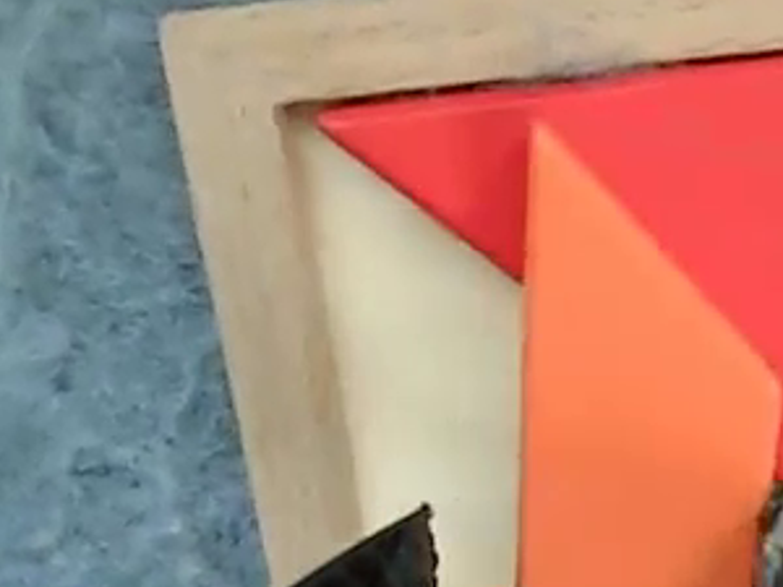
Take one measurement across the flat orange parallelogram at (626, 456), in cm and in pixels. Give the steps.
True size ≈ 2.7 cm
Edges: (519, 454), (775, 459)
Apparent size = √((775 - 519)² + (459 - 454)²) = 256 px
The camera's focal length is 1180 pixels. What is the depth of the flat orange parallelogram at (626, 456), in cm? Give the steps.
Distance from the camera = focal length · true size / apparent size = 1180 · 2.7 / 256 = 12.4 cm
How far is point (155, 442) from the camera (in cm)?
13.9
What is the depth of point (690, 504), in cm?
12.3
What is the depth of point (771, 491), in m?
0.124
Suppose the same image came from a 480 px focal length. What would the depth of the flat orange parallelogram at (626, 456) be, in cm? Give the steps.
Distance from the camera = focal length · true size / apparent size = 480 · 2.7 / 256 = 5.1 cm
